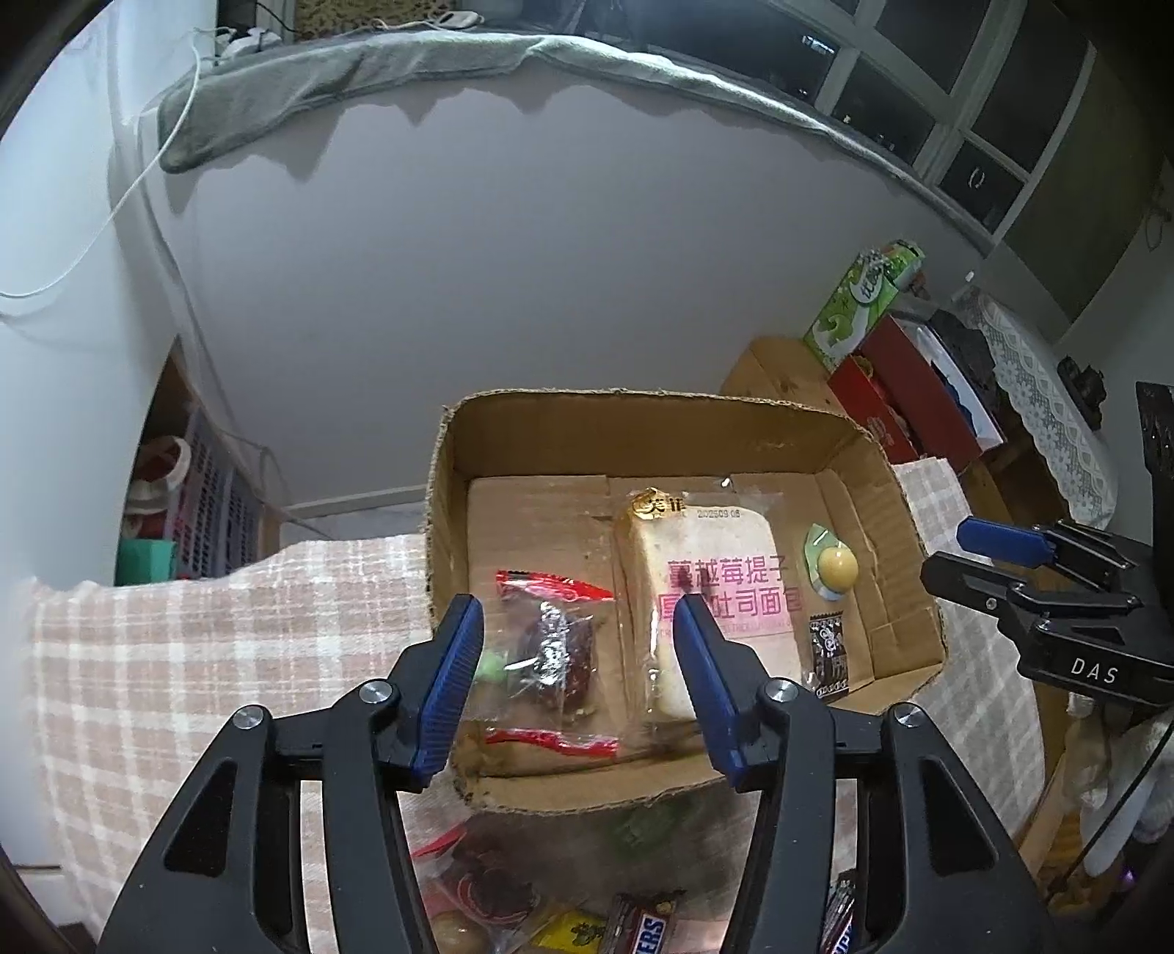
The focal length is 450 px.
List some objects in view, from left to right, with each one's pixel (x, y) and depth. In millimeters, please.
1. gray plastic crate: [213, 522]; 552 mm
2. cardboard box: [519, 480]; 245 mm
3. red clear snack package: [535, 682]; 171 mm
4. packaged sliced bread: [723, 549]; 209 mm
5. cardboard box: [778, 368]; 779 mm
6. small black packet: [828, 680]; 210 mm
7. red box: [858, 396]; 717 mm
8. green carton: [868, 288]; 654 mm
9. red box: [932, 413]; 596 mm

